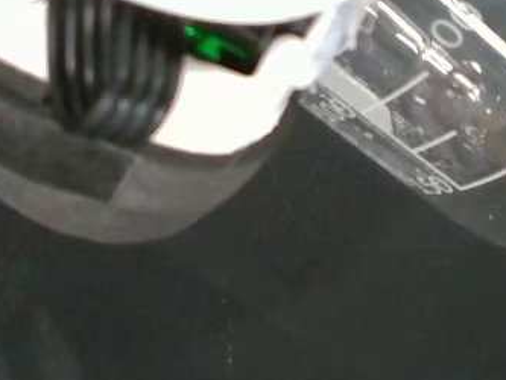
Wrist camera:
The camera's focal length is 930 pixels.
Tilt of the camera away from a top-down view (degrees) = 24
